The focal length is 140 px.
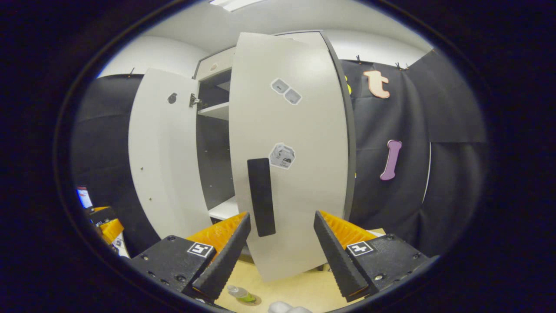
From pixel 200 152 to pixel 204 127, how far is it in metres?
0.11

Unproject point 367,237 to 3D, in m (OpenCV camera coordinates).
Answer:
(0.070, 0.069, 0.076)

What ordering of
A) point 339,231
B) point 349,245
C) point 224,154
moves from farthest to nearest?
point 224,154 > point 339,231 > point 349,245

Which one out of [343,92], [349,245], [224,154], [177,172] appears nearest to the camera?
[349,245]

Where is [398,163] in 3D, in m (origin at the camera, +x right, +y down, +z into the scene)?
(0.780, 0.025, 0.658)

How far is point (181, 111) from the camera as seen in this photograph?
346 mm

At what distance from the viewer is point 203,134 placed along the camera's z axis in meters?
0.47

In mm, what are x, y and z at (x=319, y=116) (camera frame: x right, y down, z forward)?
(87, -105, 275)

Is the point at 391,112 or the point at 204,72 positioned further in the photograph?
the point at 391,112

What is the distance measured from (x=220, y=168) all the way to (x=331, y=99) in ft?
1.70

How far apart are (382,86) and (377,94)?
9.7 cm

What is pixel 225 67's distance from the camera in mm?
358

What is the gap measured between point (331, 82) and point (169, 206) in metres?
0.59

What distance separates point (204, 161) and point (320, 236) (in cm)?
49.4

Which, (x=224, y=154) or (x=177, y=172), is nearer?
(x=177, y=172)

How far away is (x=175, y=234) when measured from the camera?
0.955ft

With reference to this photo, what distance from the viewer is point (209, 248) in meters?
0.06

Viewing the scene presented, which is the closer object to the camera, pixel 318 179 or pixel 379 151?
pixel 318 179

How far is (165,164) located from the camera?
30.5 cm

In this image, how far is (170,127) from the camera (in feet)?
1.03

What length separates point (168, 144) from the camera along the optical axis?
315mm

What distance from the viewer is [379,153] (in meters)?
0.70

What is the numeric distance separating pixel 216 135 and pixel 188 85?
270 millimetres
